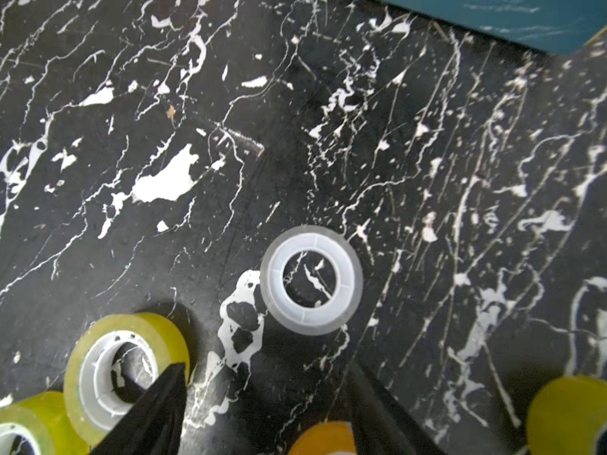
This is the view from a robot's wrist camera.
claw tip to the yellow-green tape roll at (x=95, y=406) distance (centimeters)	8
